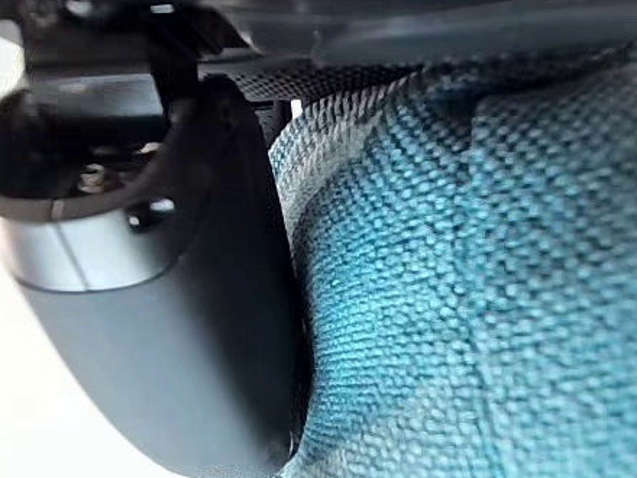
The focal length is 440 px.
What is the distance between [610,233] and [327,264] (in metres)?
0.040

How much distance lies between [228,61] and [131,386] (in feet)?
0.168

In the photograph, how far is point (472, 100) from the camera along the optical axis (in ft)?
0.193

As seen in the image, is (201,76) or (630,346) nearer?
(630,346)

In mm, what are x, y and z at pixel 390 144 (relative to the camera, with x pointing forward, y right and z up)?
(63, 11, 14)

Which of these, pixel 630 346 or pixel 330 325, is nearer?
pixel 630 346

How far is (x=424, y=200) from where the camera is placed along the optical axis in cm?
6.0

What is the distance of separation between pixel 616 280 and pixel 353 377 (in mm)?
39

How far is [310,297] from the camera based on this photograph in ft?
0.246

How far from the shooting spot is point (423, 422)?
6.1cm

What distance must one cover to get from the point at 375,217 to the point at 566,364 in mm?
31

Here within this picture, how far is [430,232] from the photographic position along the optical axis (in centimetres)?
5.9

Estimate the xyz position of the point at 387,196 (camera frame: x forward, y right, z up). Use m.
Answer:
(0.063, 0.010, 0.006)

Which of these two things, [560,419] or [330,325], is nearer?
[560,419]

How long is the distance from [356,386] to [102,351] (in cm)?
3.7

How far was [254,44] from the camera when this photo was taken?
5.3cm

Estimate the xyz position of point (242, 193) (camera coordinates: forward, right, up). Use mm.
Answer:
(62, -11, 6)

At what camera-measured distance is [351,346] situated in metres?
0.069

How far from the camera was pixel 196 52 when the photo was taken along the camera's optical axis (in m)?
0.060

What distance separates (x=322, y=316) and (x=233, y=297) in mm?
17

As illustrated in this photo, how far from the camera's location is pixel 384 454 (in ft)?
0.212
